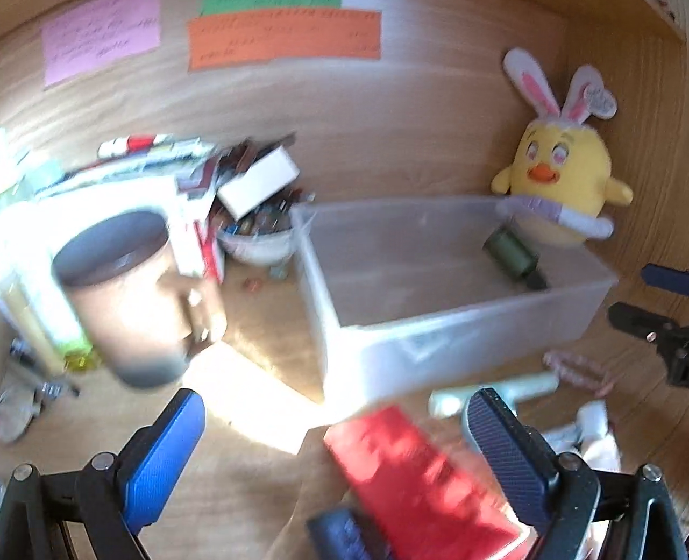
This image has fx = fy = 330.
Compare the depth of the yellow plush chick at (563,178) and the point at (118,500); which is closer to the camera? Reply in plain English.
The point at (118,500) is closest.
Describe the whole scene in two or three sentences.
The inside of a wooden shelf or cubby is lit by a bright patch of light, with paper notes stuck to the back wall. A brown mug and a pile of papers and small items are on the left, while a translucent bin with a dark green object inside is near a yellow plush toy with bunny ears on the right. A red packet and other small things lie in front, between the gripper's blue-padded fingers.
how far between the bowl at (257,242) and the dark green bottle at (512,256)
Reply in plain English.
Straight line: 25.5 centimeters.
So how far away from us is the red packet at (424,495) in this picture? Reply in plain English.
Close to 13.9 centimeters.
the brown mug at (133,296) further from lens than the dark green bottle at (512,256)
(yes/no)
no
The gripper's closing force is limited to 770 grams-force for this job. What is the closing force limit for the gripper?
The closing force limit is 770 grams-force.
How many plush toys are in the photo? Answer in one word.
One
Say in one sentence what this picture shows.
A gripper's blue-padded fingers reach into a cluttered wooden shelf holding a mug, a clear plastic bin, a plush toy and various small items.
